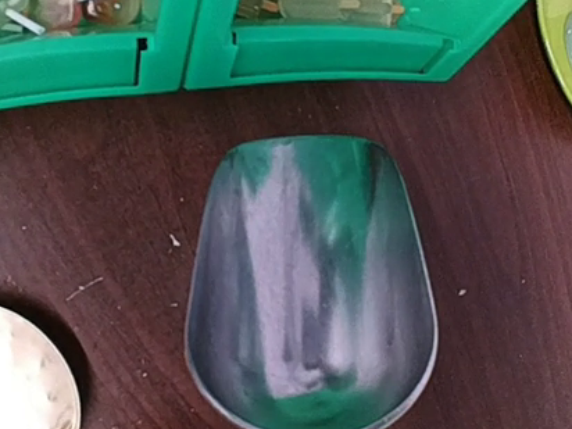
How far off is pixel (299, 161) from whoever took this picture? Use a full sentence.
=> From the lens, pixel (299, 161) is about 13.9 centimeters away.
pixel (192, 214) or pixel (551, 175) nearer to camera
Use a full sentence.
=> Looking at pixel (192, 214) and pixel (551, 175), what sits nearer the lens is pixel (192, 214).
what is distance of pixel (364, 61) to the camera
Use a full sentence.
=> The distance from the camera to pixel (364, 61) is 18.0 centimeters.
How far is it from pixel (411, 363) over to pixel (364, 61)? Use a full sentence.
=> Between pixel (411, 363) and pixel (364, 61), the distance is 12.3 centimeters.
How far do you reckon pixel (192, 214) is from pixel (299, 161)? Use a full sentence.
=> Measured in 3D, the distance from pixel (192, 214) to pixel (299, 161) is 7.7 centimeters.
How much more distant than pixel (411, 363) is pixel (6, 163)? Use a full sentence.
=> Along the optical axis, pixel (6, 163) is offset behind pixel (411, 363) by 6.9 centimeters.
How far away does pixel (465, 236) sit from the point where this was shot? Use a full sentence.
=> In this image, the depth of pixel (465, 236) is roughly 25.3 centimeters.
